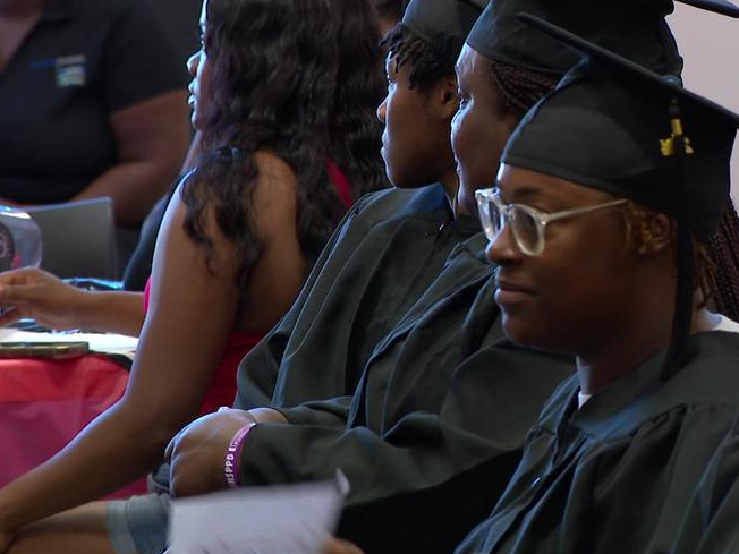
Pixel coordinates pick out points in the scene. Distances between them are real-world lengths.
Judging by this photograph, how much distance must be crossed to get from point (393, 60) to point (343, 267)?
1.34 ft

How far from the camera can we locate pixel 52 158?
33.8 ft

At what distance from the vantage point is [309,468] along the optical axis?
4539 mm

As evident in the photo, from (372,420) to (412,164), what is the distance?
56 centimetres

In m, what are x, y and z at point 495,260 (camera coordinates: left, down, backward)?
(-0.15, -0.02, -3.79)

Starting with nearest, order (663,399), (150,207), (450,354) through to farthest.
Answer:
1. (663,399)
2. (450,354)
3. (150,207)

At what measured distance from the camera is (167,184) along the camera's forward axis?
10512 mm

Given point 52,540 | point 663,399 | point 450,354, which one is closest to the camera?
point 663,399

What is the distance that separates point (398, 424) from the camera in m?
4.46

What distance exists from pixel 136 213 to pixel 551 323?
672cm

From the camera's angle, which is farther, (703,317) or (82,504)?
(82,504)

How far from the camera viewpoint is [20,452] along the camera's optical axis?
6.36m

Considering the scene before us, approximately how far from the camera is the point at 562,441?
3864 mm

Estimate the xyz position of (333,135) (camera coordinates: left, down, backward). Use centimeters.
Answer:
(7, -27, -615)

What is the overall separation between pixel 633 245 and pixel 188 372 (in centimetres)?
200

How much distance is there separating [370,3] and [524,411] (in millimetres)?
2056

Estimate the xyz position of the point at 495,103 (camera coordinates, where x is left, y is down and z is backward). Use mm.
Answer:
(-173, -238, -4457)

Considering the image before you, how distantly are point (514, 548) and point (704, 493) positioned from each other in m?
0.44

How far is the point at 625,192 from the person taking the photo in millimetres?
3704

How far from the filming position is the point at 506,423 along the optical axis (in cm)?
433

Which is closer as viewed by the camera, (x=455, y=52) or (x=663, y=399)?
(x=663, y=399)

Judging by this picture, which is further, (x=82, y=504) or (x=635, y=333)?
(x=82, y=504)

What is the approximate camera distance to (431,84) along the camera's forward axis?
510cm
